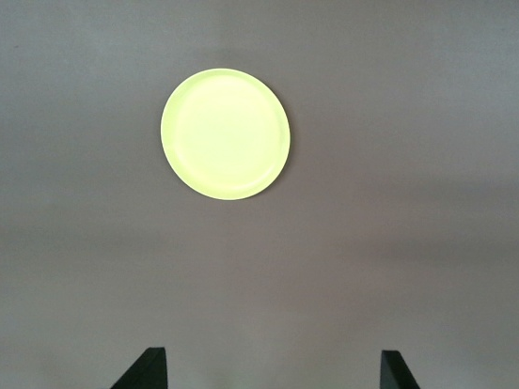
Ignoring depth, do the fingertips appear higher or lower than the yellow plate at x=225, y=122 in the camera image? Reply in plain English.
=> The fingertips are lower in the camera image.
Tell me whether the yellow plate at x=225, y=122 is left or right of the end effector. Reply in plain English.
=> My answer: left.
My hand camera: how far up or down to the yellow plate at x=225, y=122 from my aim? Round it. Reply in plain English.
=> Around 17 cm up, I think.
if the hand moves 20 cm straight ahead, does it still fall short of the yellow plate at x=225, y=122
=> yes
